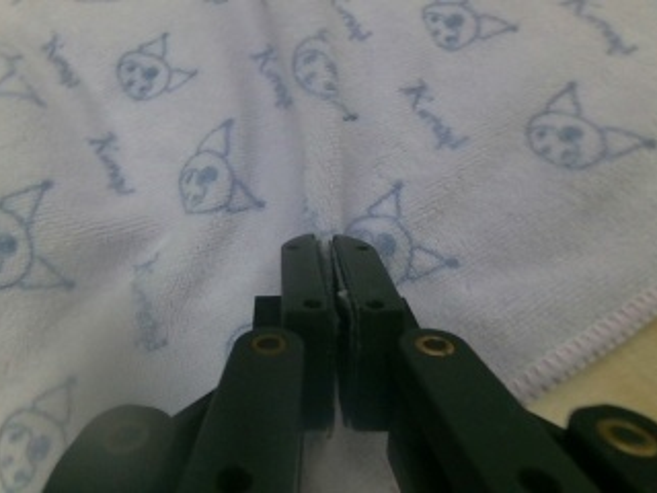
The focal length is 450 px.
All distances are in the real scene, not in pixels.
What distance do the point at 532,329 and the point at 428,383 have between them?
48 millimetres

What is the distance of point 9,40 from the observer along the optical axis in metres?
0.165

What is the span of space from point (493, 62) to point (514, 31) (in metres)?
0.023

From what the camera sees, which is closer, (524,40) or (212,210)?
(212,210)

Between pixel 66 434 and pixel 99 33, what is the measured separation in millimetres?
151

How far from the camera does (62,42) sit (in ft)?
0.554

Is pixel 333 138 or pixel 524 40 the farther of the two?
pixel 524 40

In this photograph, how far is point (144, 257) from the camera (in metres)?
0.122

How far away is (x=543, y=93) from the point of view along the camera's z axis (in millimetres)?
144

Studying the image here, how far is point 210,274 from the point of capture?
0.388 ft

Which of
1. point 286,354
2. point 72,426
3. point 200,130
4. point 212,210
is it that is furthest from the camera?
point 200,130

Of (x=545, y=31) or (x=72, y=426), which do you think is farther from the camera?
(x=545, y=31)

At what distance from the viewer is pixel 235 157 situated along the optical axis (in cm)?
13.8

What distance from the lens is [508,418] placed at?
0.056 metres

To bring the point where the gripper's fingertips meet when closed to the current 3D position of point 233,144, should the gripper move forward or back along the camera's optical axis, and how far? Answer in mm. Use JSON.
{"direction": "forward", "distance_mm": 29}

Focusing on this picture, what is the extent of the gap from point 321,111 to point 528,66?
0.070 metres

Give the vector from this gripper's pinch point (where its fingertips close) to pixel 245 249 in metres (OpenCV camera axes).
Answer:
(-0.020, -0.006, 0.008)

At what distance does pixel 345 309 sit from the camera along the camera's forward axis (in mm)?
84

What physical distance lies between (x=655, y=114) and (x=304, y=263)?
4.53 inches

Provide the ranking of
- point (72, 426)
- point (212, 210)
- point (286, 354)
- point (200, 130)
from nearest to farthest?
point (286, 354)
point (72, 426)
point (212, 210)
point (200, 130)

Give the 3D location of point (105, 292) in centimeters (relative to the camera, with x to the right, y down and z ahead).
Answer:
(-6.1, 1.3, 11.7)

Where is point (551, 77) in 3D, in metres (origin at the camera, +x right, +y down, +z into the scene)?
(0.070, -0.054, 0.149)

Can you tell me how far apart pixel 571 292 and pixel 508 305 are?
1.4 centimetres

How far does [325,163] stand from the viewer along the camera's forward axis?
0.419 feet

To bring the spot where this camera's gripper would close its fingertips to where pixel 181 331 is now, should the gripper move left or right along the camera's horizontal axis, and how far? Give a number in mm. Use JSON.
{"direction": "left", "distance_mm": 36}

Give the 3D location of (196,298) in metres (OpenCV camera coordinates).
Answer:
(-0.035, 0.014, 0.116)

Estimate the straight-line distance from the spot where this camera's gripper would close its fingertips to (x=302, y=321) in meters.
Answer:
0.036
